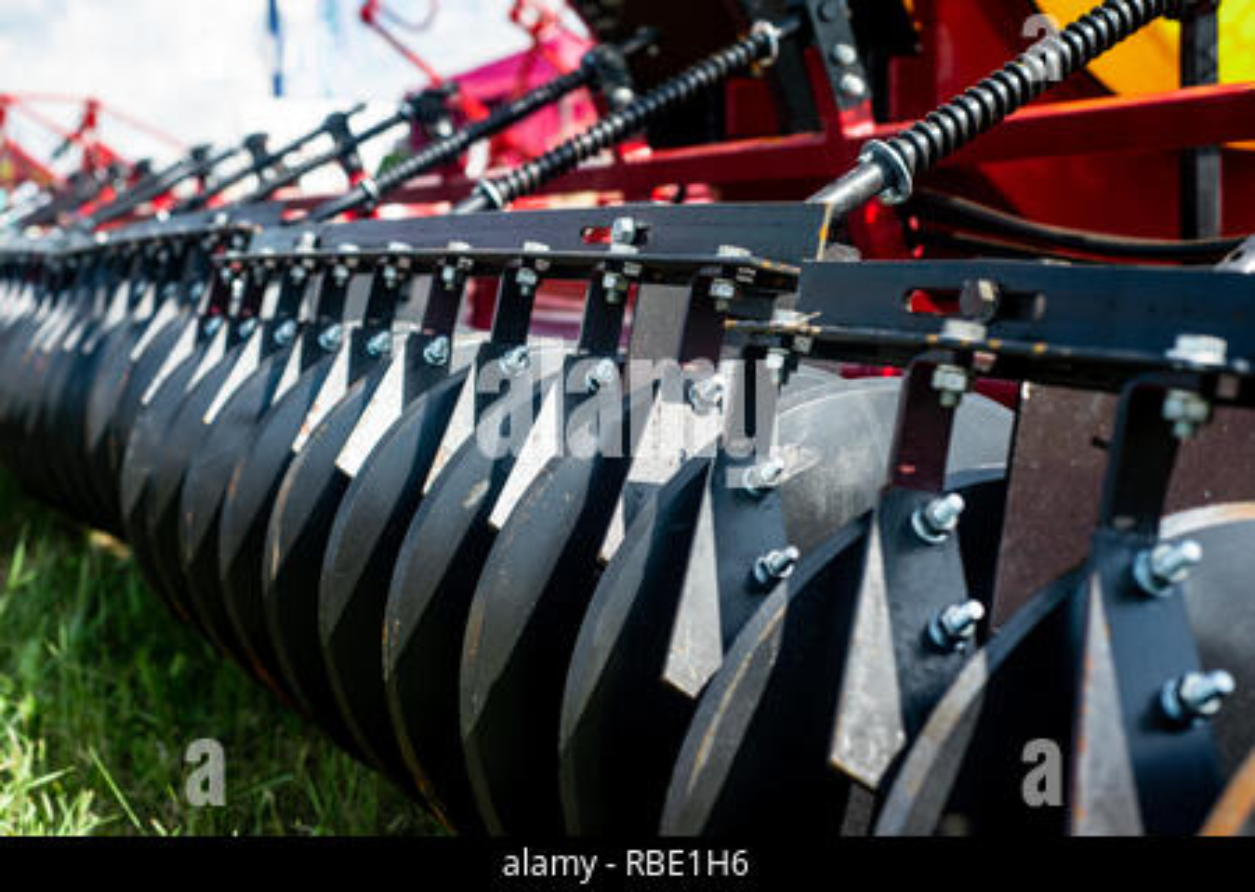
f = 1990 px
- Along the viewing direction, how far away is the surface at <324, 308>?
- 194.3cm.
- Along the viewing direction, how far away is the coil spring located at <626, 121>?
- 202.8cm.
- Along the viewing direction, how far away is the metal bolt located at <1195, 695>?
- 118.3cm.
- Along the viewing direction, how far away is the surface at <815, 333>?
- 137.7cm.
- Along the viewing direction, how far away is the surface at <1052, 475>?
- 130.4cm.
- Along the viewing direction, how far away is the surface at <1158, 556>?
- 120.4cm.
